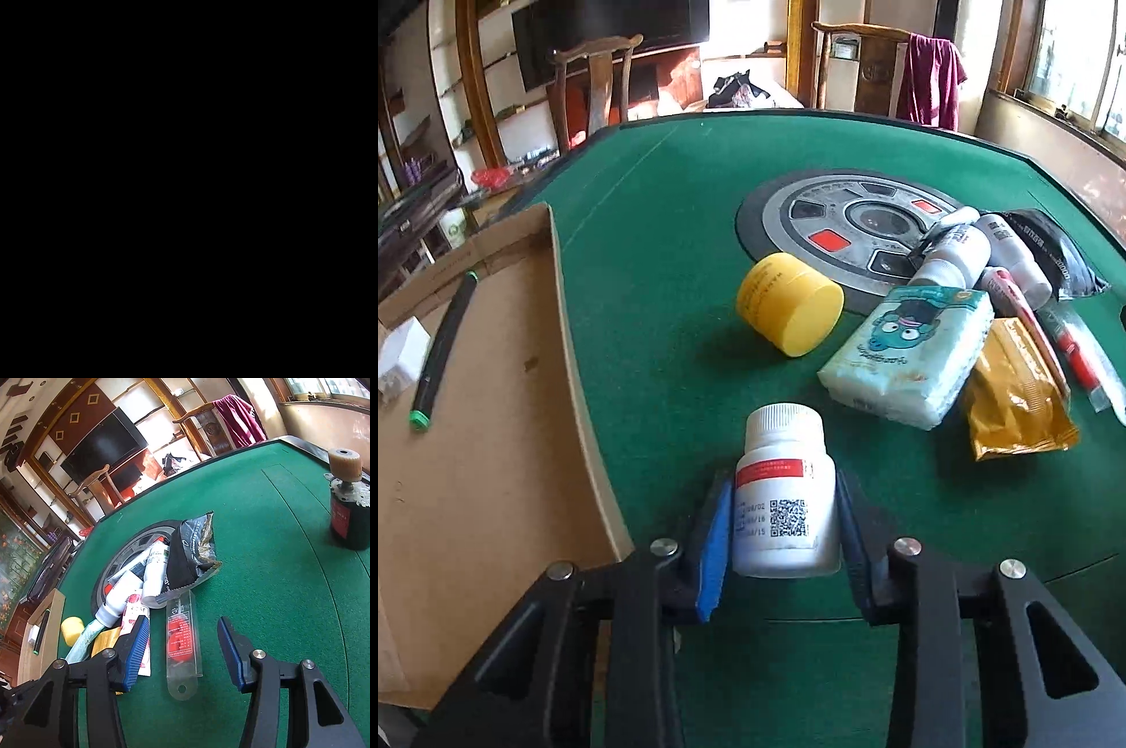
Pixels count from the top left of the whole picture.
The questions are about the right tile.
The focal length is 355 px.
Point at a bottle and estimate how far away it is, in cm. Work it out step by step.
Location: (783, 494)
Edge pixels: (734, 490), (835, 490)
Apparent size = 835 - 734 = 101 px
Physical size ~ 3.0 cm
Distance = focal length * physical size / apparent size = 355 * 3.0 / 101 = 10.5 cm
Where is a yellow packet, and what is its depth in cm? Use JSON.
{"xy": [1014, 403], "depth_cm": 13.1}
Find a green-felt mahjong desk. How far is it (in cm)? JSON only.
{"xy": [672, 189], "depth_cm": 28.0}
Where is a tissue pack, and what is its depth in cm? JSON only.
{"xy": [908, 356], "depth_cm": 13.7}
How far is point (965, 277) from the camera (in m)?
0.171
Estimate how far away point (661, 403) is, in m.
0.155
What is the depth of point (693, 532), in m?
0.080
